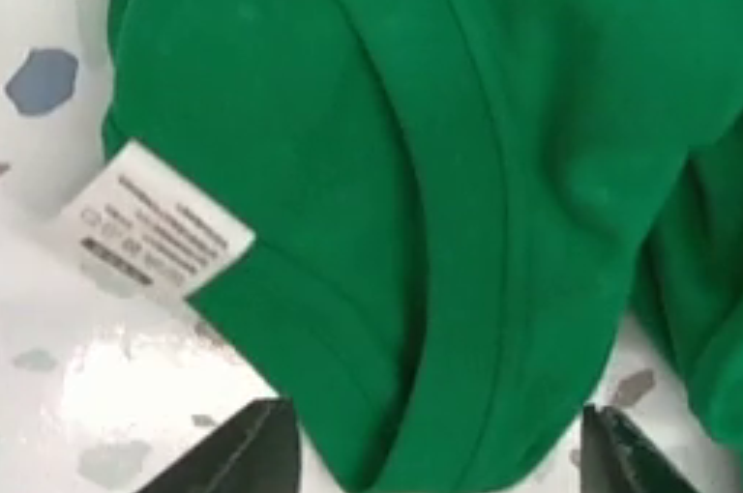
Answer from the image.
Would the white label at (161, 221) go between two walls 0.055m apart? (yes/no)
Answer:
Yes.
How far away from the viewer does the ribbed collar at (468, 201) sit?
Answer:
0.241m.
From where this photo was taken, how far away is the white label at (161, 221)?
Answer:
0.229m.
